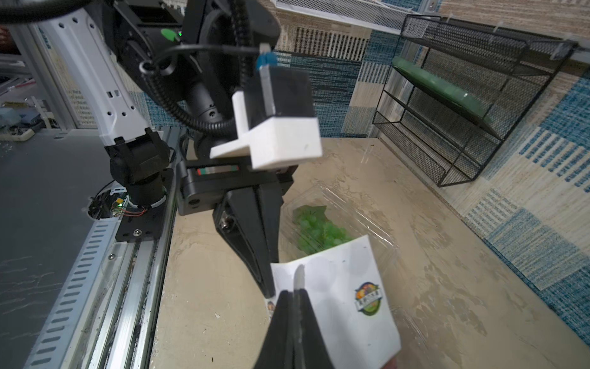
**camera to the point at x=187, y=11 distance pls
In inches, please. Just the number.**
6.2

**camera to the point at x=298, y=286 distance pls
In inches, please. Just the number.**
5.6

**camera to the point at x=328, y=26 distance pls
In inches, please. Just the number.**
25.1

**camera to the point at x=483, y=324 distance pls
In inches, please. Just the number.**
15.2

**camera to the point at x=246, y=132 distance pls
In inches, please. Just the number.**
4.9

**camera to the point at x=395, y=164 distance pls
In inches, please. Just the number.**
29.8

